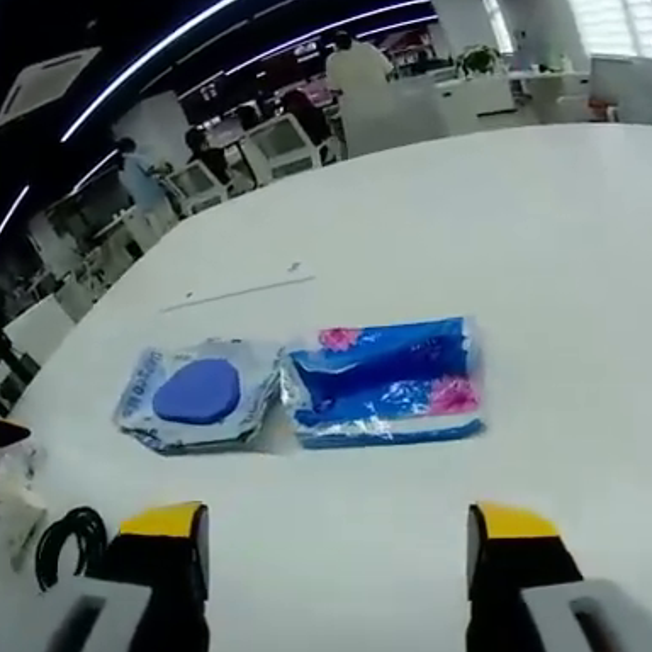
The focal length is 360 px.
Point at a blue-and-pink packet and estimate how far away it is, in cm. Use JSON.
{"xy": [384, 381], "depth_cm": 24.4}
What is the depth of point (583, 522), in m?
0.133
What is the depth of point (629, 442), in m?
0.148
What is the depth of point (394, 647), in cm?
12.6
